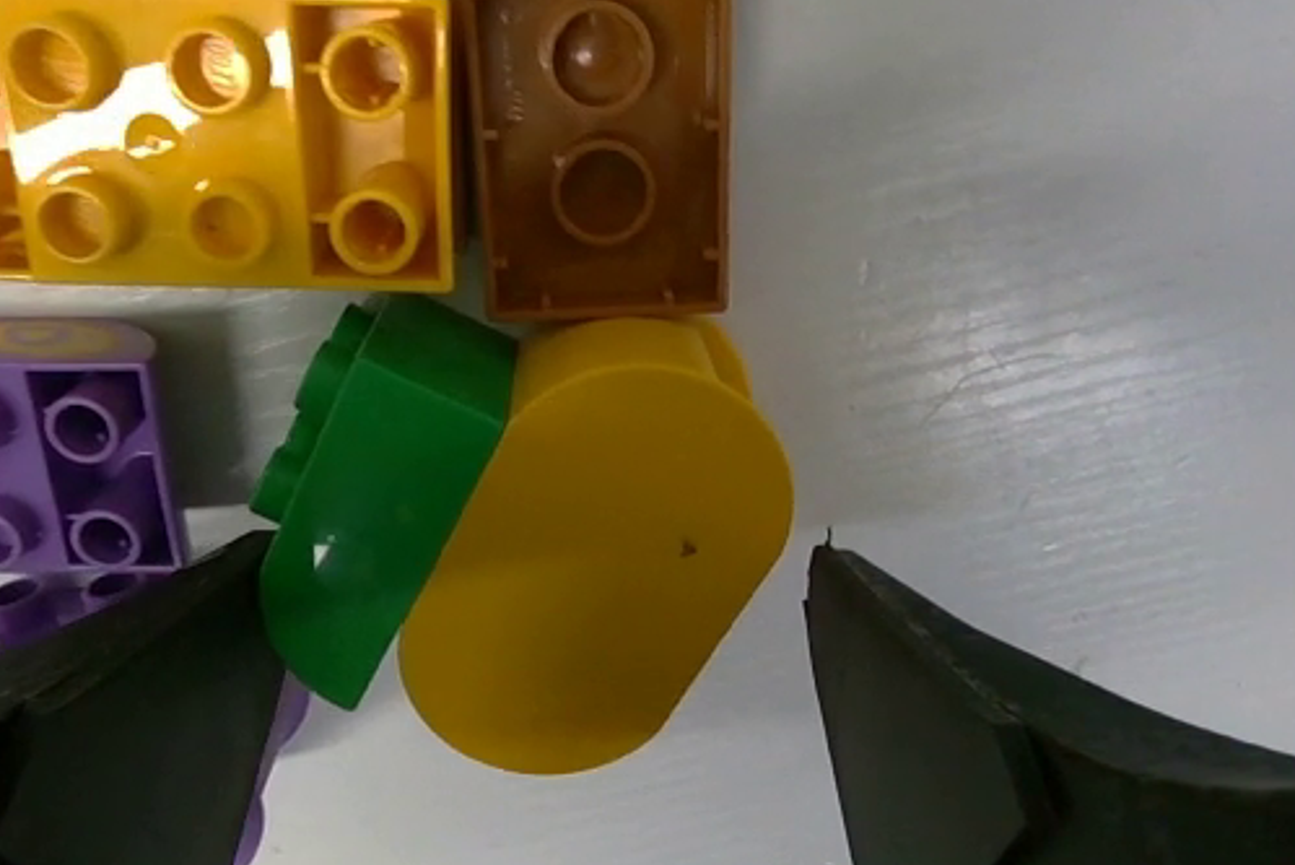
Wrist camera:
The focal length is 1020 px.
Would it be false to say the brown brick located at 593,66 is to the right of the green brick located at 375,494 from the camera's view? no
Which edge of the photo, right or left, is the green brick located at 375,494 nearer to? left
